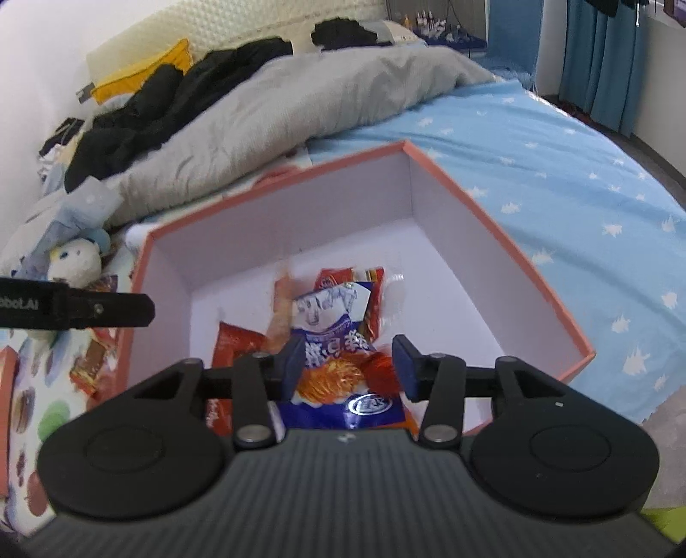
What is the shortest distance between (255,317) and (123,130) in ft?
2.215

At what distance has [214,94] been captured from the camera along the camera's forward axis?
667mm

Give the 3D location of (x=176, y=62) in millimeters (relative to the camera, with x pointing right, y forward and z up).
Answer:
(-915, 1245, 1080)

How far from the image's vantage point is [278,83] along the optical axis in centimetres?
65.1

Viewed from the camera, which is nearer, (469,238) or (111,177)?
(469,238)

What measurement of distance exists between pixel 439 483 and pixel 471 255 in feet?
0.897

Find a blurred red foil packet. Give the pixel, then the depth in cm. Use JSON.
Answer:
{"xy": [380, 366], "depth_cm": 24.0}

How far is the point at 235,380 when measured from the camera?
77 millimetres

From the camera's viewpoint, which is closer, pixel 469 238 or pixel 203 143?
pixel 469 238

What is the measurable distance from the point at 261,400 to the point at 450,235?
292mm

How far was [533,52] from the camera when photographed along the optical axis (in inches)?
42.26

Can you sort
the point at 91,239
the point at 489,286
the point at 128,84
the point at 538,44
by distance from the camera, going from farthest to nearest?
the point at 128,84, the point at 538,44, the point at 91,239, the point at 489,286

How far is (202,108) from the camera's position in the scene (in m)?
0.659

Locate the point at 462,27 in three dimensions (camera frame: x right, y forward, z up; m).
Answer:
(0.678, 1.411, 1.422)

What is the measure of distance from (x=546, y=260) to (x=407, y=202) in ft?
0.640

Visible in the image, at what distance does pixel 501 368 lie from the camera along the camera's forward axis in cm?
8.2

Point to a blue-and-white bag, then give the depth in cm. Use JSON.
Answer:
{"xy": [334, 339], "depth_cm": 27.3}

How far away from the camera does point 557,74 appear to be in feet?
5.051

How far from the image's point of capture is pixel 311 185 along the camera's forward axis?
35.8 centimetres
